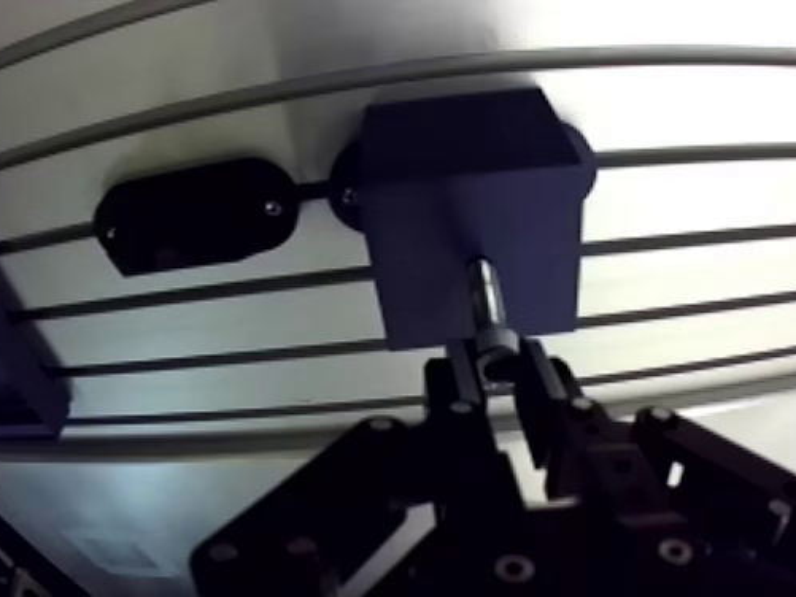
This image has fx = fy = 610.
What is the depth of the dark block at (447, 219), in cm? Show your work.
Real size ≈ 7.5 cm
Opposite edges: (359, 229), (581, 206)
Size in pixels = √((581 - 359)² + (229 - 206)²) = 223 px
Depth = focal length · real size / size in pixels = 610 · 7.5 / 223 = 20.5 cm
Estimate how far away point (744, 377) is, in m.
0.355
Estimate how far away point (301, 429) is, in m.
0.386
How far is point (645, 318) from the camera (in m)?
0.324
